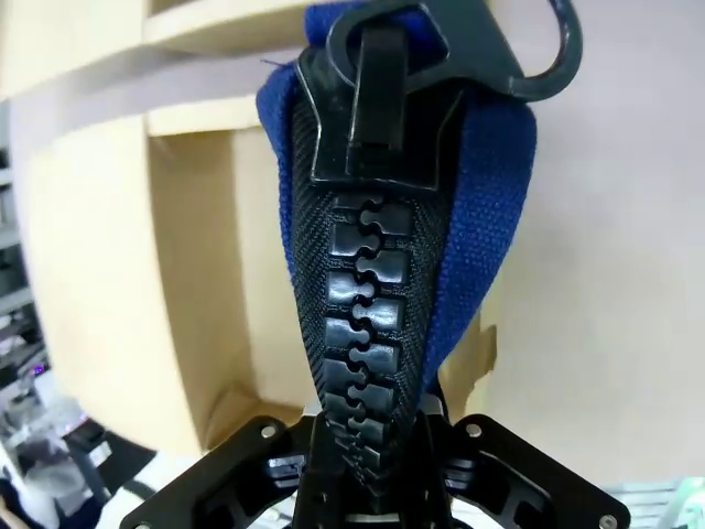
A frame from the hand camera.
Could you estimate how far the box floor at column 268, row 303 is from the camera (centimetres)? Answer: 29.6 cm
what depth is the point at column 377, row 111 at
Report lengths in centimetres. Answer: 6.4 cm
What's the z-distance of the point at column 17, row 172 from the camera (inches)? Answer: 15.1 in
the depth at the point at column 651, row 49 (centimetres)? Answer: 16.4 cm
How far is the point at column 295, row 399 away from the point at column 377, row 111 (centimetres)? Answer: 29.3 cm
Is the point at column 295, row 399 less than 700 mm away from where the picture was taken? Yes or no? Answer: yes
